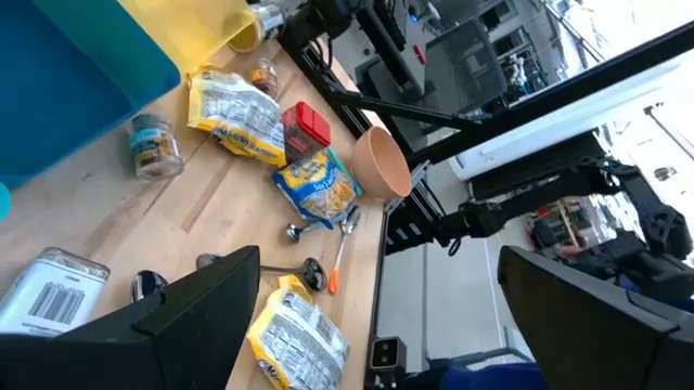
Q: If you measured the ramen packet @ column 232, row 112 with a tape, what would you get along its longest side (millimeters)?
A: approximately 127mm
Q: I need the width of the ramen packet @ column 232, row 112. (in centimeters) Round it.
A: approximately 8cm
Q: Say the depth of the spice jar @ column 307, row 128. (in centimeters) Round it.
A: approximately 47cm
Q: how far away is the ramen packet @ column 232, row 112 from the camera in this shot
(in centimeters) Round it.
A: approximately 41cm
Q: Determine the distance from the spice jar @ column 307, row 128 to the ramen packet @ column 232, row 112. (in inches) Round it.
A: approximately 4in
